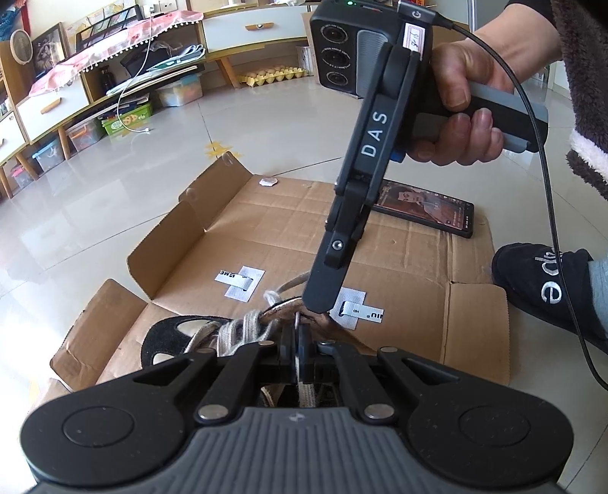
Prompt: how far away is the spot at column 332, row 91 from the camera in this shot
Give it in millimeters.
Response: 879

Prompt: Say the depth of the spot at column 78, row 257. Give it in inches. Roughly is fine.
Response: 16

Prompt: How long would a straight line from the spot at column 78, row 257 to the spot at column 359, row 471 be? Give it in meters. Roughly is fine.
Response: 0.54

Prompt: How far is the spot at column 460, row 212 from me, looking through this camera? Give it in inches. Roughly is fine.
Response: 13

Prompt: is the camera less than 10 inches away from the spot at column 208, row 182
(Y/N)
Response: N

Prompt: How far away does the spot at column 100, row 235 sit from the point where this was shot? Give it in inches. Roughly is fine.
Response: 17

